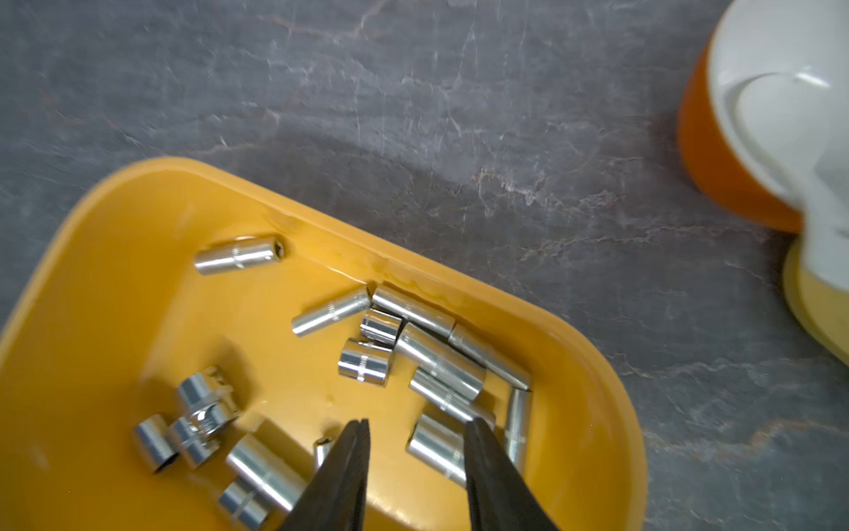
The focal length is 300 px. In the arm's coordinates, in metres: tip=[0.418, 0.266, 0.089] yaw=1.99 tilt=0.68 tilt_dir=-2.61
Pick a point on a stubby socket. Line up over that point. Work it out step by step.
Stubby socket: at (437, 448)
Spot straight below the gripper: (427, 395)
Error right in the picture ~ 0.005 m
Error up in the picture ~ -0.022 m
Picture right, in the arm's axes = (cos(yaw), sin(yaw)) = (cos(1.99), sin(1.99)) = (-0.407, 0.913)
Picture up, in the arm's axes = (-sin(yaw), cos(yaw)) = (-0.913, -0.407)
Move = error right * picture right + error up * picture up = 0.005 * (-0.407, 0.913) + (-0.022) * (-0.913, -0.407) = (0.018, 0.014) m
Goal = tip + move = (0.418, 0.266) + (0.018, 0.014) = (0.436, 0.280) m
Distance to move = sqrt(0.018**2 + 0.014**2) = 0.023 m
Already lined up (within 0.02 m)? 0.023 >= 0.02, so no
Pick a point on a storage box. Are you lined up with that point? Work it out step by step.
Storage box: at (92, 275)
Spot straight below the gripper: (427, 395)
Error right in the picture ~ -0.157 m
Error up in the picture ~ 0.053 m
Picture right, in the arm's axes = (cos(yaw), sin(yaw)) = (cos(1.99), sin(1.99)) = (-0.407, 0.913)
Picture up, in the arm's axes = (-sin(yaw), cos(yaw)) = (-0.913, -0.407)
Move = error right * picture right + error up * picture up = -0.157 * (-0.407, 0.913) + 0.053 * (-0.913, -0.407) = (0.016, -0.165) m
Goal = tip + move = (0.418, 0.266) + (0.016, -0.165) = (0.434, 0.101) m
Distance to move = sqrt(0.016**2 + (-0.165)**2) = 0.166 m
Lined up (within 0.02 m)? 0.166 >= 0.02, so no
